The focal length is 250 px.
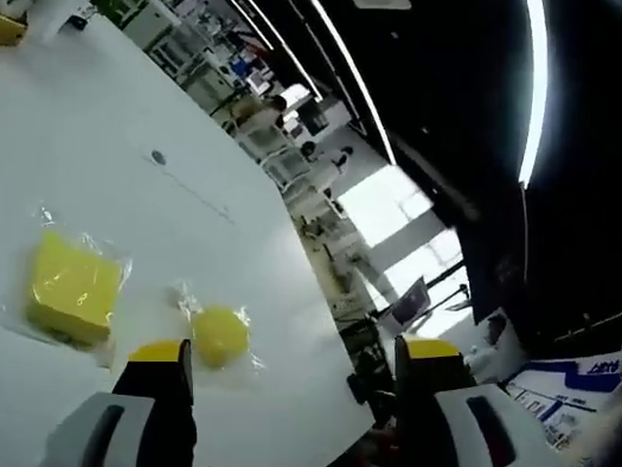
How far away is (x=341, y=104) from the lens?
21.158 ft

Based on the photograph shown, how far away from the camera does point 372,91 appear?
4.350 m

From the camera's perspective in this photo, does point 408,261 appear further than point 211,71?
Yes

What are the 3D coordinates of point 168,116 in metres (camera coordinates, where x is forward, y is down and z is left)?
(0.561, -0.323, 0.391)

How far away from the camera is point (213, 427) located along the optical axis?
210 mm

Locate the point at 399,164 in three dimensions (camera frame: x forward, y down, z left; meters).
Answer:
(5.756, -1.680, -2.207)

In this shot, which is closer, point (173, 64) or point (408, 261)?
point (173, 64)

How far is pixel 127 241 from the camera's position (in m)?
0.262

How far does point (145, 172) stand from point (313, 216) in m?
4.804

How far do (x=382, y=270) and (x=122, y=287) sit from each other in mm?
5124

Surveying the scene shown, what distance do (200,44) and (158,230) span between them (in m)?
2.994

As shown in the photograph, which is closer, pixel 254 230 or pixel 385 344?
pixel 254 230

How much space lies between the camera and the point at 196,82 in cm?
232.0

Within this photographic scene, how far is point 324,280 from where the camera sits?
4.174m

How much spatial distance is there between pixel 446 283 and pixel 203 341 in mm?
5039

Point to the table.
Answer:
(17, 153)

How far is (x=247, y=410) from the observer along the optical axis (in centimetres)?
27.2

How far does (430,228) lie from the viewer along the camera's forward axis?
4.993 m
